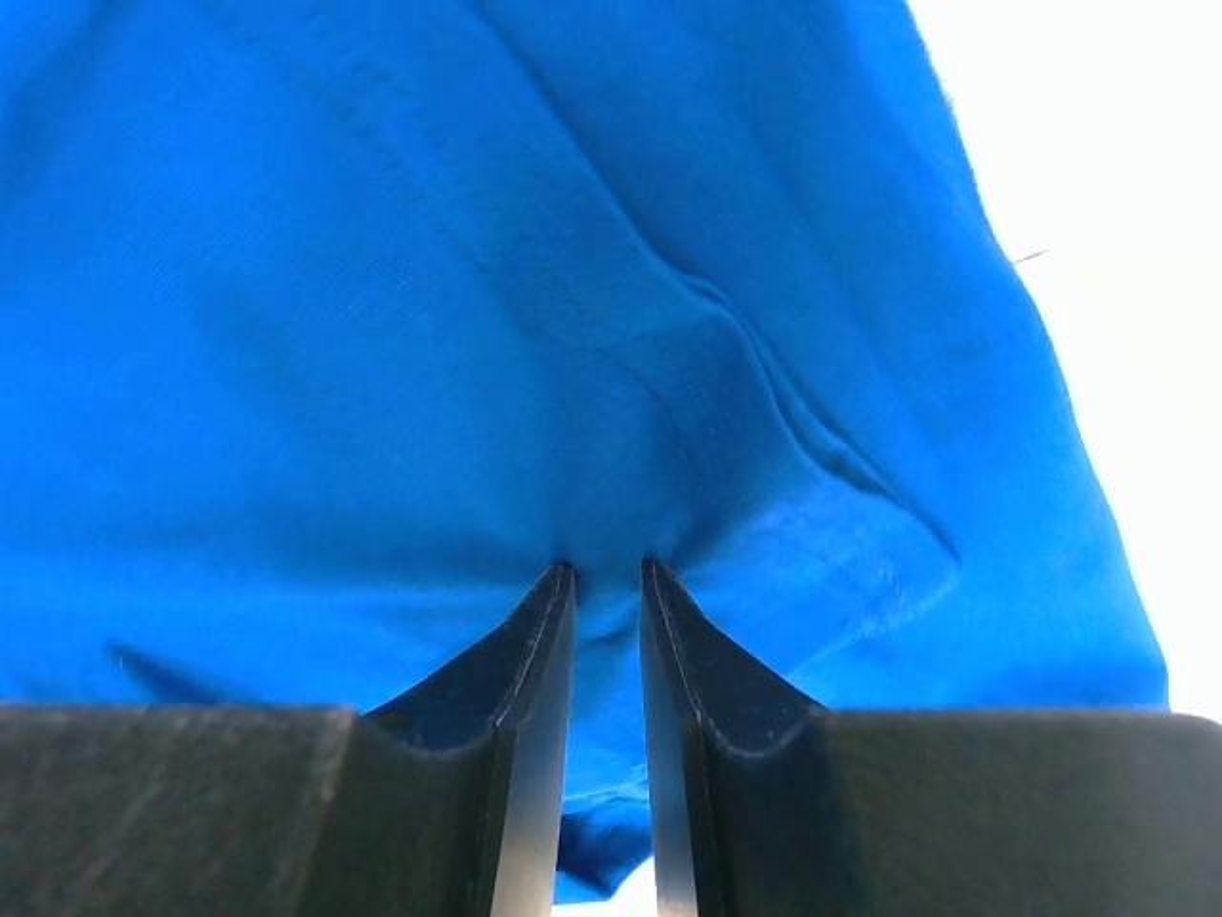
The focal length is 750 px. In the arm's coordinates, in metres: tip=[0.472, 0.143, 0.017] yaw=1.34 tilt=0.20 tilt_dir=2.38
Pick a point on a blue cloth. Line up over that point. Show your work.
Blue cloth: at (405, 304)
Spot straight below the gripper: (604, 563)
Offset right in the image ~ -0.029 m
Offset up in the image ~ 0.059 m
Image right, in the arm's axes = (cos(yaw), sin(yaw)) = (cos(1.34), sin(1.34)) = (0.229, 0.973)
Image up, in the arm's axes = (-sin(yaw), cos(yaw)) = (-0.973, 0.229)
Move = offset right * image right + offset up * image up = -0.029 * (0.229, 0.973) + 0.059 * (-0.973, 0.229) = (-0.064, -0.015) m
Goal = tip + move = (0.472, 0.143) + (-0.064, -0.015) = (0.408, 0.128) m
Length of the move = sqrt((-0.064)**2 + (-0.015)**2) = 0.066 m
Lined up already (within 0.02 m)? 0.066 >= 0.02, so no
